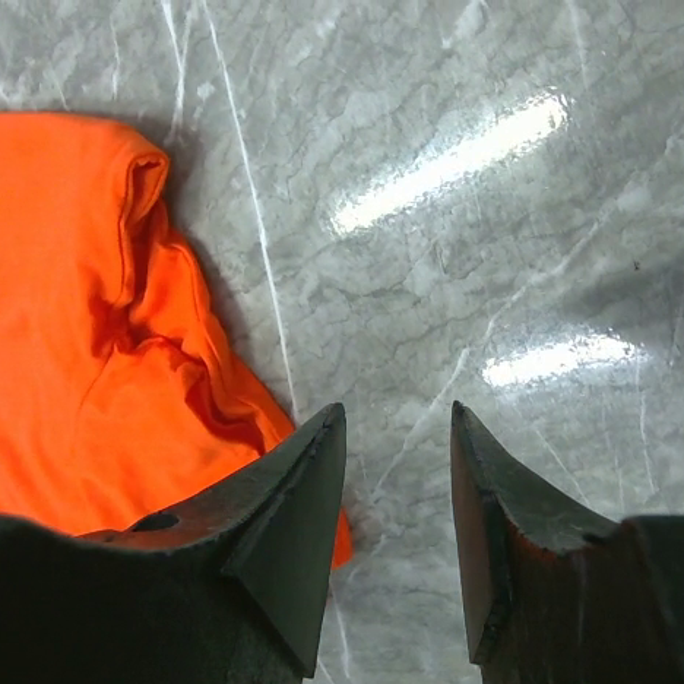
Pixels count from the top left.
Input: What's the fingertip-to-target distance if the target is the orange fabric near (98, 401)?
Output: My estimate: 219 millimeters.
